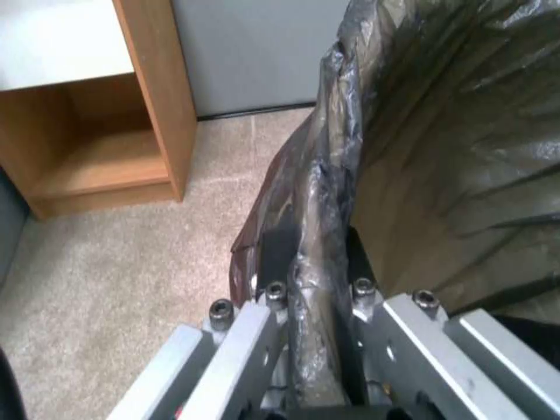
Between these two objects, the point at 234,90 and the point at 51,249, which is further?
the point at 234,90

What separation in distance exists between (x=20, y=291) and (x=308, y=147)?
2.651 ft

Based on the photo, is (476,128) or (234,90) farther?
(234,90)

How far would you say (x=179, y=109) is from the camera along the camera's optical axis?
81.4 centimetres

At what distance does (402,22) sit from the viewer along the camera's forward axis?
0.413ft

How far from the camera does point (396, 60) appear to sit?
136 millimetres

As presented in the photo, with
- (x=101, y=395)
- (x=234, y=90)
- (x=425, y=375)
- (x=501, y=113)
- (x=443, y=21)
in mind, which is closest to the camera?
(x=425, y=375)

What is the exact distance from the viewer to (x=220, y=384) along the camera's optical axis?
71 mm

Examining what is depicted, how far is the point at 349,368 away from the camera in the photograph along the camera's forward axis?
0.087 metres

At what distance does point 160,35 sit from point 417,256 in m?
0.724

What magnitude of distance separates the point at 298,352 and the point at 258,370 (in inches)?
0.54

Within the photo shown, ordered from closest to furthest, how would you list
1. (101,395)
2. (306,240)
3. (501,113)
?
(306,240) < (501,113) < (101,395)

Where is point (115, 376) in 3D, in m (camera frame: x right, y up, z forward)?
(-0.304, -0.225, 0.529)

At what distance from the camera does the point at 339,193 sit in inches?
4.55

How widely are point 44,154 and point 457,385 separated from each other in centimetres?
100.5

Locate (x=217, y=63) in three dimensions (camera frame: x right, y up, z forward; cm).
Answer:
(-20.2, 36.4, 93.4)

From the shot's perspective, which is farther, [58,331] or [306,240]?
[58,331]

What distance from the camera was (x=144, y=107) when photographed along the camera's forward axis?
963mm

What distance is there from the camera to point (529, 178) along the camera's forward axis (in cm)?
18.6

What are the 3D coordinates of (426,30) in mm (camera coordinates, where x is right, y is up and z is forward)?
(71, 67, 140)

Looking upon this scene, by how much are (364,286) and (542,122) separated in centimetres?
15.5

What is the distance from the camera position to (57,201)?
770mm

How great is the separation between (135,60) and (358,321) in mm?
624
